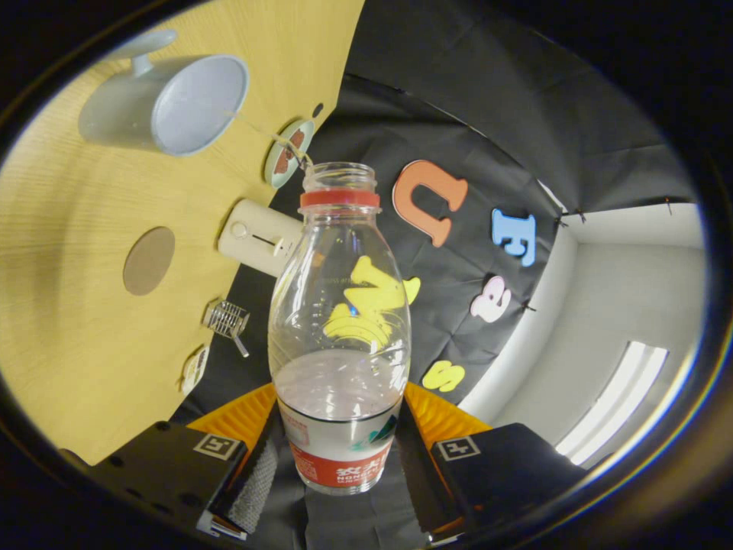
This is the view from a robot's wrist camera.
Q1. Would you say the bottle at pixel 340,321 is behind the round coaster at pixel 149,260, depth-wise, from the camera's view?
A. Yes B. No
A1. B

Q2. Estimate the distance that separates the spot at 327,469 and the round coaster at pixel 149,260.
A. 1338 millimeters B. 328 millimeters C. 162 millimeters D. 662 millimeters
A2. B

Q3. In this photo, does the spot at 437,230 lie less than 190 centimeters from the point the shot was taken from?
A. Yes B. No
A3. A

